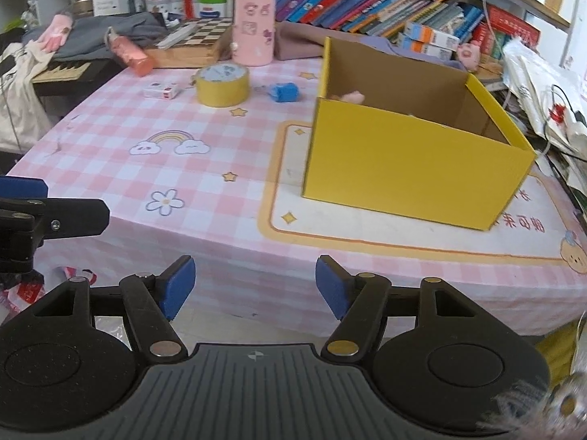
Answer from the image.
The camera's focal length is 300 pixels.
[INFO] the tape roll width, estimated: 8 cm.
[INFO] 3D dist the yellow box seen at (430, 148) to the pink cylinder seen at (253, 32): 41 cm.
